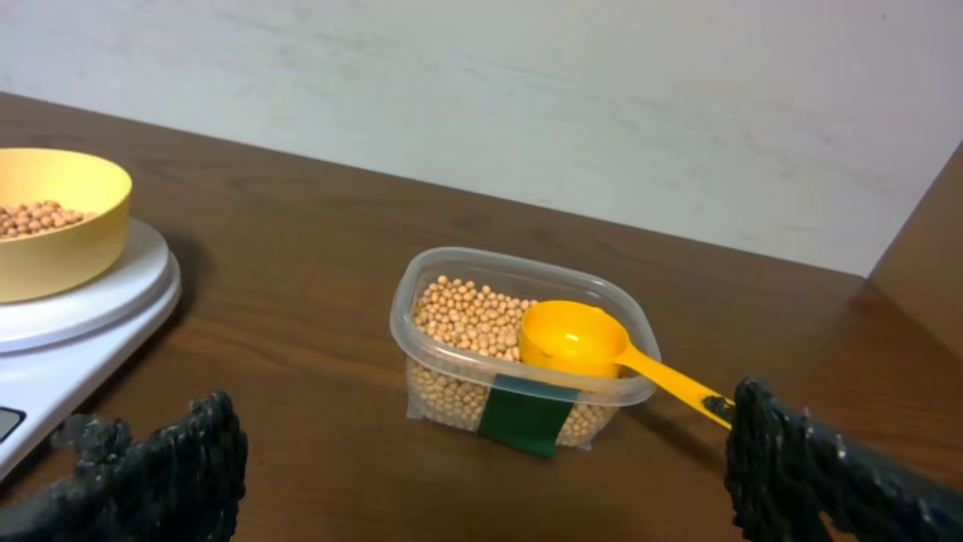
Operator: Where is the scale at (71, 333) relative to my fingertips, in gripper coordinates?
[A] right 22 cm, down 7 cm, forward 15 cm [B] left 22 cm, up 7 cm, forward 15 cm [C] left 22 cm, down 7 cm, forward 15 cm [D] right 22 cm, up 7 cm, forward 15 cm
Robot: [C]
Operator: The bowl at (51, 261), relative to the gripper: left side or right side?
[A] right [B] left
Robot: [B]
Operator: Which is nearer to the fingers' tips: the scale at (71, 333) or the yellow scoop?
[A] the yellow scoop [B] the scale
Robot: [A]
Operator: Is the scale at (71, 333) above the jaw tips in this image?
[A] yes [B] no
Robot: [A]
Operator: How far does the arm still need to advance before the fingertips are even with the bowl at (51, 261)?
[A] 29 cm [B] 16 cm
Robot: [B]
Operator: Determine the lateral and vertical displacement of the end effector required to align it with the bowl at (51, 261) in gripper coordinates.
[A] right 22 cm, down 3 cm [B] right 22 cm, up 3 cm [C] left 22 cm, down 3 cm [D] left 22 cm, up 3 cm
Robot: [C]
